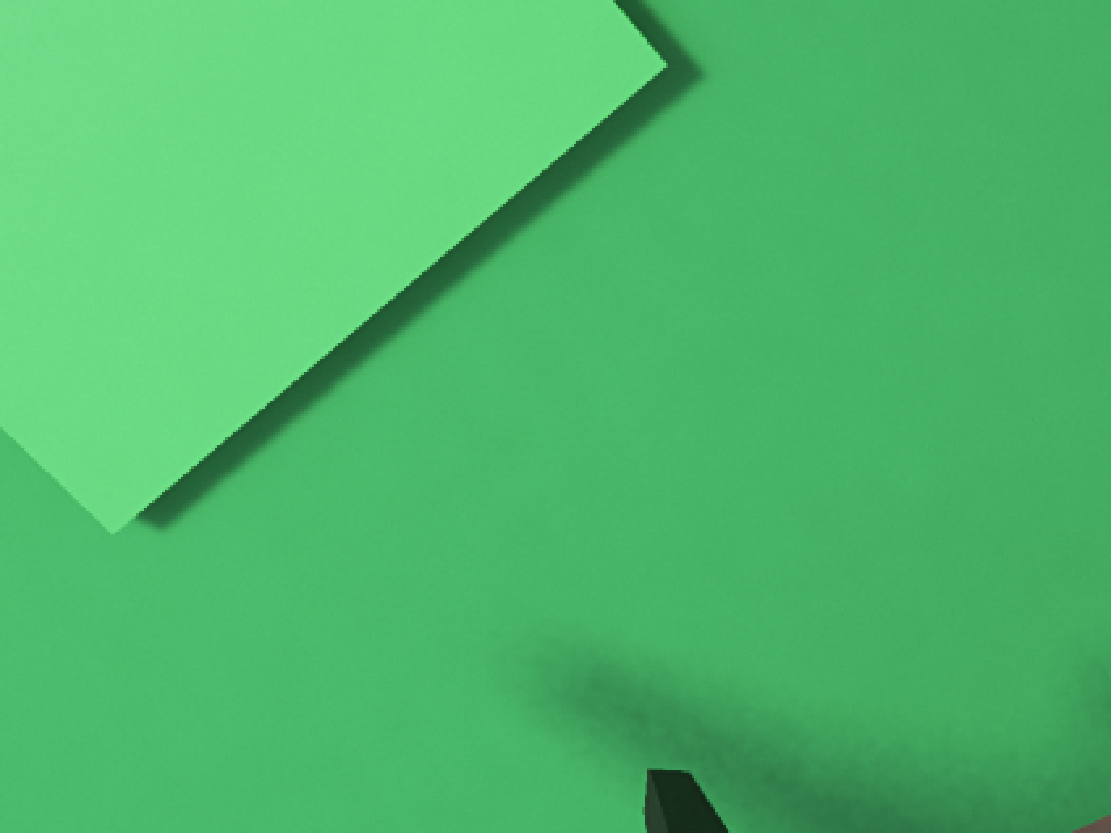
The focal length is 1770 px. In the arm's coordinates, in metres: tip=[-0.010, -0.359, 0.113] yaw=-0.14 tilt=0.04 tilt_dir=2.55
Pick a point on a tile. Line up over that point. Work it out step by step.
Tile: pixel (116, 61)
Spot straight below the gripper: (298, 425)
Gap right in the image ≈ -0.019 m
Gap up in the image ≈ 0.043 m
Image right, in the arm's axes = (cos(yaw), sin(yaw)) = (cos(-0.14), sin(-0.14)) = (0.990, -0.140)
Image up, in the arm's axes = (-sin(yaw), cos(yaw)) = (0.140, 0.990)
Move = gap right × image right + gap up × image up = -0.019 × (0.990, -0.140) + 0.043 × (0.140, 0.990) = (-0.013, 0.045) m
New position = tip + move = (-0.010, -0.359) + (-0.013, 0.045) = (-0.023, -0.314) m
Distance to move = √((-0.013)² + 0.045²) = 0.047 m
Lined up before the move (within 0.02 m)? 0.047 ≥ 0.02, so no
